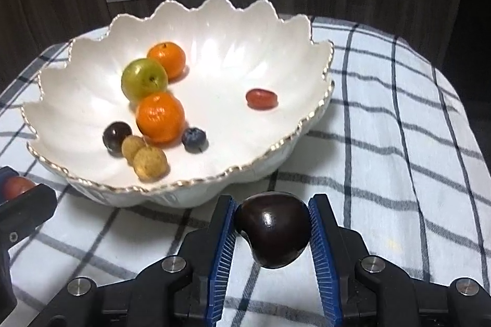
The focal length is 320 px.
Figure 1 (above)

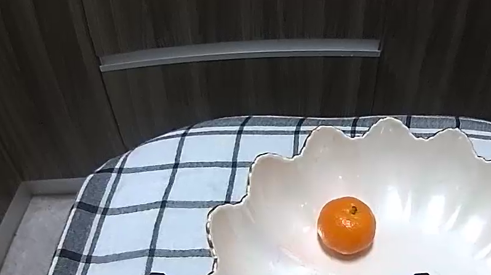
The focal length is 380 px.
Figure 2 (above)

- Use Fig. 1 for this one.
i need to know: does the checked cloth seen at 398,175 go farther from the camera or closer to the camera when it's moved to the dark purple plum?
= closer
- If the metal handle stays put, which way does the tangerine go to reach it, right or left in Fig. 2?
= left
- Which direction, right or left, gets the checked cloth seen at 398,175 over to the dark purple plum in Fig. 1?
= left
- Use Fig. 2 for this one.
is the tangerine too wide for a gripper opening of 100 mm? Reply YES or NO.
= NO
